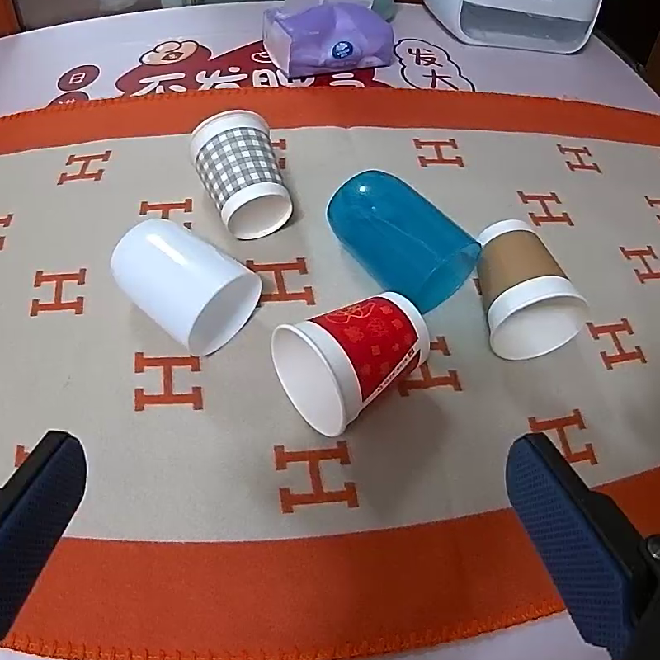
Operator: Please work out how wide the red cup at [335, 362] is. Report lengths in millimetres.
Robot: 57 millimetres
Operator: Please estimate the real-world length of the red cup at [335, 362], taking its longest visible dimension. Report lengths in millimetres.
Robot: 95 millimetres
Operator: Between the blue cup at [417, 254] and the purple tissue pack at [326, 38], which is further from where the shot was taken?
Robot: The purple tissue pack
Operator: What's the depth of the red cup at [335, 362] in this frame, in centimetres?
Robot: 26.6 centimetres
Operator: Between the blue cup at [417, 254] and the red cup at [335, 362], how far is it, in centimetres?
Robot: 10.4 centimetres
